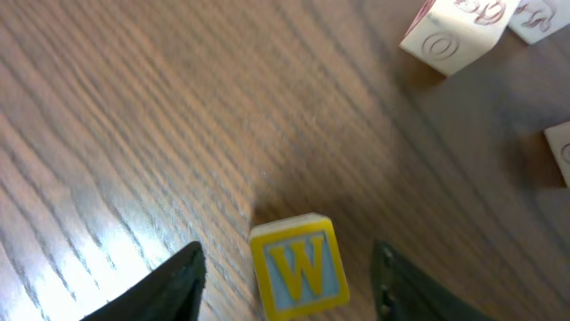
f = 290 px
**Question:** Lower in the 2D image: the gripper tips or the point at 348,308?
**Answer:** In the 2D image, the point at 348,308 appears lower than the gripper tips.

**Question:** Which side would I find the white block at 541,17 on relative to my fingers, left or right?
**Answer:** Aligning the TCP with the white block at 541,17 requires a shift to the right.

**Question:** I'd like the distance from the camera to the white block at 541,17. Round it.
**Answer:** From the look of it, the white block at 541,17 is 14 cm from the camera.

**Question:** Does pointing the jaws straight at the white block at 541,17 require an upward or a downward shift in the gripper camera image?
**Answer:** To point straight at the white block at 541,17, the robot's hand shifts in its camera picture up.

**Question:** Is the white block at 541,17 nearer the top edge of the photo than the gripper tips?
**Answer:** Yes.

